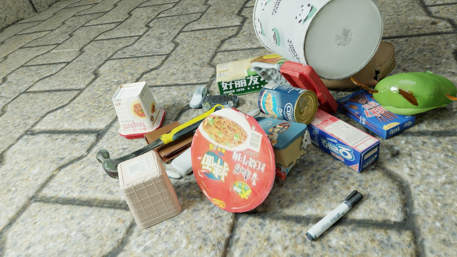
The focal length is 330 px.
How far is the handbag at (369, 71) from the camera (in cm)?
85.5
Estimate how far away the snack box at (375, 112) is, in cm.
75.4
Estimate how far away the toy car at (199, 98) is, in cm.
96.0
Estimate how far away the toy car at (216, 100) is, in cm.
91.3
